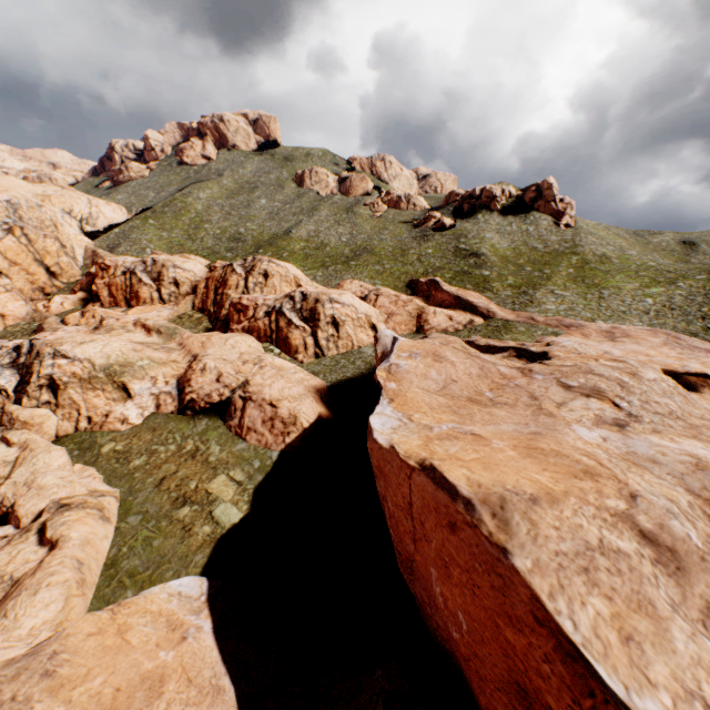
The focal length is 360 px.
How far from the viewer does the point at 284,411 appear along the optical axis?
2830cm

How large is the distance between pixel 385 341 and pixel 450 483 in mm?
18815

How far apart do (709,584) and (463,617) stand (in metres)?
6.93

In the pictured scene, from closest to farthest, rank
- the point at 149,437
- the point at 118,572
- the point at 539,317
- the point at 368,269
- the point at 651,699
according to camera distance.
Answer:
the point at 651,699 < the point at 118,572 < the point at 149,437 < the point at 539,317 < the point at 368,269

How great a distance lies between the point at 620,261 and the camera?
55.1 meters

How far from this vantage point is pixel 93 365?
31.3m

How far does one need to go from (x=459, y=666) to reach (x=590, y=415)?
1320 cm

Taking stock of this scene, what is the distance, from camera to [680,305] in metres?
41.0

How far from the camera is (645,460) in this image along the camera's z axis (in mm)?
15617

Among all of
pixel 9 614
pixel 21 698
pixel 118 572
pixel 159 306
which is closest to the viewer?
pixel 21 698

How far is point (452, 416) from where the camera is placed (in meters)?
19.2

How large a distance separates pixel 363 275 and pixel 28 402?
44.8 meters

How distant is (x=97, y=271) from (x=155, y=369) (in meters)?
36.4

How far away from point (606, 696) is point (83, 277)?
78.1 m

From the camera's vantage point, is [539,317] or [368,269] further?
[368,269]

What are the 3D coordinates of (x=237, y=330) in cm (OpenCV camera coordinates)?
(-1389, -296, 4212)

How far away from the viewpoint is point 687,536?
426 inches

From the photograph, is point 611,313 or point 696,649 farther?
point 611,313

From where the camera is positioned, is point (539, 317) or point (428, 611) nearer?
point (428, 611)

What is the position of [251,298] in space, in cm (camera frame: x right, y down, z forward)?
(-1281, -692, 4384)

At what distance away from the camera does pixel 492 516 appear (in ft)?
34.5

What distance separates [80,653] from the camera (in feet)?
40.2

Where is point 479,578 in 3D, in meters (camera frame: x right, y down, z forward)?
(3.53, 6.33, 10.05)
